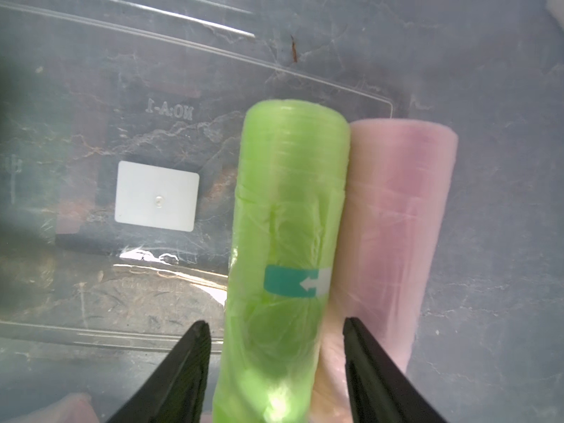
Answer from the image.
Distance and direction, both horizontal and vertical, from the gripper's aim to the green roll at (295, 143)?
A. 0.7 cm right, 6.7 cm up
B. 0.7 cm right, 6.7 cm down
A.
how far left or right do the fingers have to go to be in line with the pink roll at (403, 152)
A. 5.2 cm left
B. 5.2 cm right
B.
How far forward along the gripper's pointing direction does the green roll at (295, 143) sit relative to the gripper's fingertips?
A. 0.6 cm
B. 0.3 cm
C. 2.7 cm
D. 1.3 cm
C.
